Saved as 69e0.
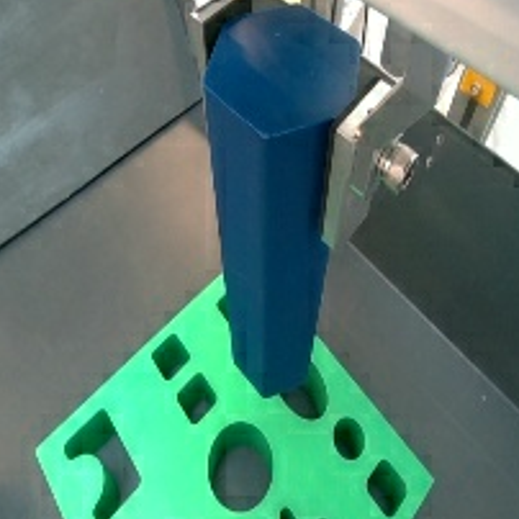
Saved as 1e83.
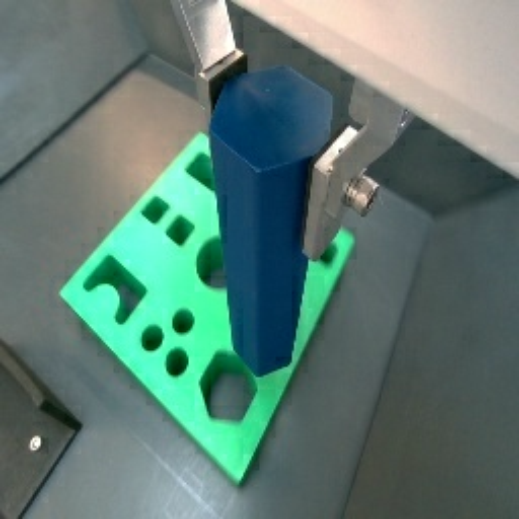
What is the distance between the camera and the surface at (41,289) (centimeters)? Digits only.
37.5
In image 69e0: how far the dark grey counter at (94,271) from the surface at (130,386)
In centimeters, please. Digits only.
15.2
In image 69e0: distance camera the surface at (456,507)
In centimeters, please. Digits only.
35.9
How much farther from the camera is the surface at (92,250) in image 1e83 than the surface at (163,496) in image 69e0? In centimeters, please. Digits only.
9.1
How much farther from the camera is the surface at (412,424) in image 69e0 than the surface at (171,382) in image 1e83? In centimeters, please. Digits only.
10.4
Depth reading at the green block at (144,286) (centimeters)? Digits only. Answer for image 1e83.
32.7
